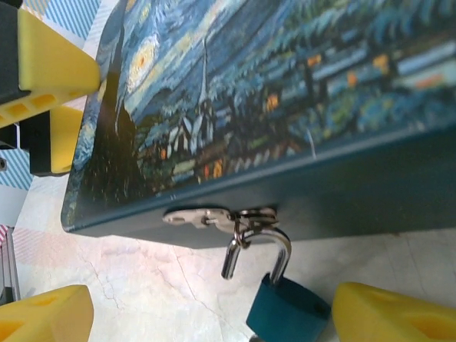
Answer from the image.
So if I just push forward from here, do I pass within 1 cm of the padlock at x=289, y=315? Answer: no
